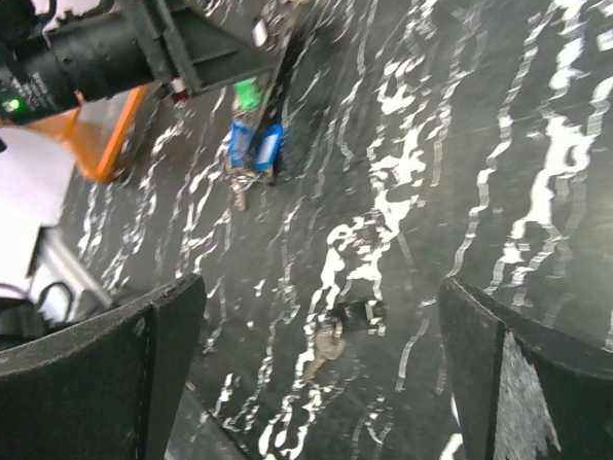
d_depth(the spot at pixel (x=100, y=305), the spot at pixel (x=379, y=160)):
27.9 centimetres
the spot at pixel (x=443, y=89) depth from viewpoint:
30.3 centimetres
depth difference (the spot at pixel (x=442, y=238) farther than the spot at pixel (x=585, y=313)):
6.3 centimetres
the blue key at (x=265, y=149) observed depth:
41.4 centimetres
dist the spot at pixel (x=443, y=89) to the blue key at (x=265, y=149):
17.4 centimetres
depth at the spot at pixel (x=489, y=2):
28.9 centimetres
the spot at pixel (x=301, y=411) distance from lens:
35.2 centimetres
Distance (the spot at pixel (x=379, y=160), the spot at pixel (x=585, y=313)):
17.3 centimetres
